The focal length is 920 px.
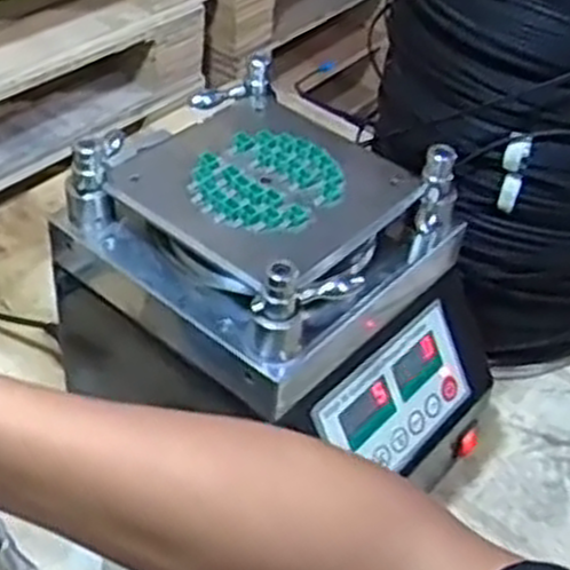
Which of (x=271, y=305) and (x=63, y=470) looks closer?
(x=63, y=470)

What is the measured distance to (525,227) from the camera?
796 millimetres

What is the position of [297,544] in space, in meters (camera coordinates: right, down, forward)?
(0.004, 0.096, 0.346)

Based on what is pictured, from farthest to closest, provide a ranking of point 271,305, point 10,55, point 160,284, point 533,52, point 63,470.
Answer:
point 10,55
point 533,52
point 160,284
point 271,305
point 63,470

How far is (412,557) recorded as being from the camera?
1.141ft

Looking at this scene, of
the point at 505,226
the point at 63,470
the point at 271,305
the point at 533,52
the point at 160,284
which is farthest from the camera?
the point at 505,226

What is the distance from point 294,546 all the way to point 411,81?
1.738 feet

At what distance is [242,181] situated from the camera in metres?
0.639

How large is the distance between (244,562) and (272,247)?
0.921 feet

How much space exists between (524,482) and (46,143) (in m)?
0.715

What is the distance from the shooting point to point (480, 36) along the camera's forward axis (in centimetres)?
72.5

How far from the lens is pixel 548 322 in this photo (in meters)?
0.880

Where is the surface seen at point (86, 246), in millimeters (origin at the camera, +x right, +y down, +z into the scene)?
(-139, -27, 646)

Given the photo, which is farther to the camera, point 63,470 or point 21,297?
point 21,297

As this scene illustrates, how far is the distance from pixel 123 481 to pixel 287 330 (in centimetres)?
23.6

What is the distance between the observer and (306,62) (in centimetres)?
167.1

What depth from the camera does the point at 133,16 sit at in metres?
1.195

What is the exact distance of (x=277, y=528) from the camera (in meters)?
0.345

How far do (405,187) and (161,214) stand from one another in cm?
17.7

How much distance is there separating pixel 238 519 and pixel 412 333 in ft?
1.206

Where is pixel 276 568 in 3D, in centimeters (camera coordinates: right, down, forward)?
(-0.3, 10.6, 35.1)

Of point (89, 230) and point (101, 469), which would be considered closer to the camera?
point (101, 469)

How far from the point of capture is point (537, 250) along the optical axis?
811 millimetres
